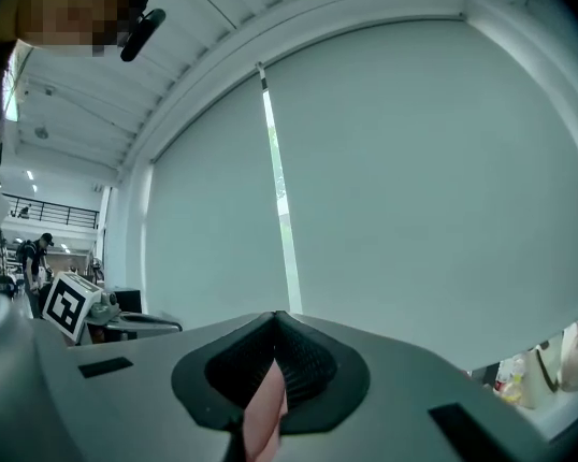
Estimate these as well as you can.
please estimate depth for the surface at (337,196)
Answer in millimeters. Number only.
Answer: 634
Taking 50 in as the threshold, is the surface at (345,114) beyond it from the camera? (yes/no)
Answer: No
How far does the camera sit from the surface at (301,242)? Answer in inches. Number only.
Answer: 27
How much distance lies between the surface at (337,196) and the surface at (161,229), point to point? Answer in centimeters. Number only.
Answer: 151
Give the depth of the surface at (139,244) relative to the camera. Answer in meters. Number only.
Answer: 1.40
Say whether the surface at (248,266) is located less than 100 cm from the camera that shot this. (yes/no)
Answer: Yes
